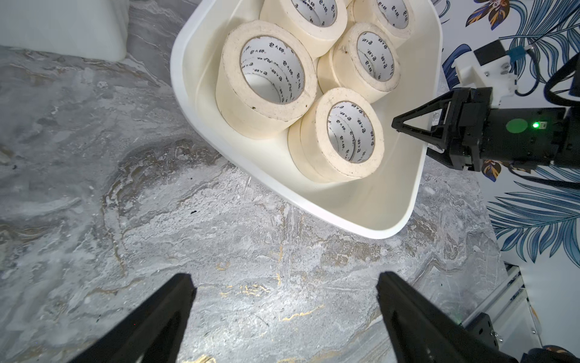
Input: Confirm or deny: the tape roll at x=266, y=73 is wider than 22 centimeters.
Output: no
